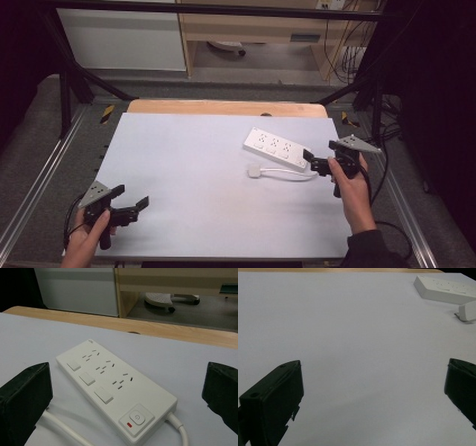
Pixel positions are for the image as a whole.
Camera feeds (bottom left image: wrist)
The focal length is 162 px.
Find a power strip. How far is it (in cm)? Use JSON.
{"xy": [115, 387], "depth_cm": 23.9}
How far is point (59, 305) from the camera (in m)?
1.777
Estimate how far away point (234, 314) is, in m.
1.565
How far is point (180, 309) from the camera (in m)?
1.740
